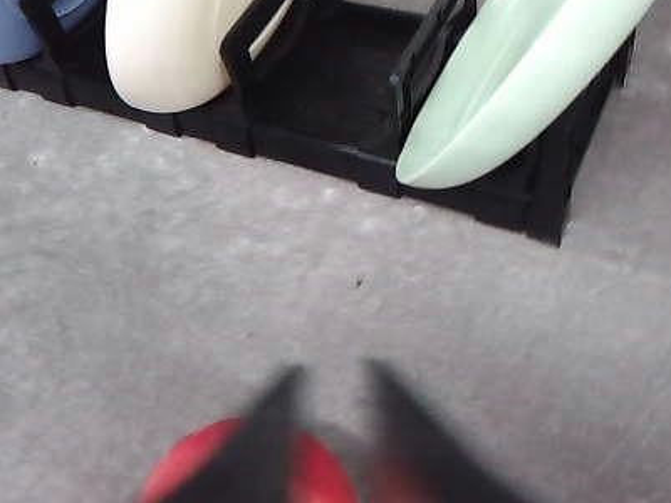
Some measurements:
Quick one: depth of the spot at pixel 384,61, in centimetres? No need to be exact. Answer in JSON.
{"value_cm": 43}
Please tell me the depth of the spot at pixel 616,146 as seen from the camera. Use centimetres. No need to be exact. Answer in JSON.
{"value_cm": 37}
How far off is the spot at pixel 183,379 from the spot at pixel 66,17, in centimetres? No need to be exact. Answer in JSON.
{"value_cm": 24}
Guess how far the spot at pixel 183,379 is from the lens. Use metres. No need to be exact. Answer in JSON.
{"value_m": 0.35}
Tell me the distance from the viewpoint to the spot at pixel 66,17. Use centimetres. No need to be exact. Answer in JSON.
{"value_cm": 45}
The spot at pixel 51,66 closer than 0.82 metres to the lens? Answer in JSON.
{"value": true}
